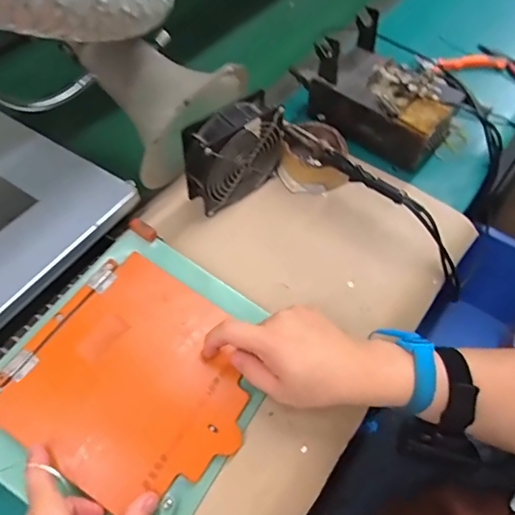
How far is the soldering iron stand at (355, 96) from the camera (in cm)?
67.3
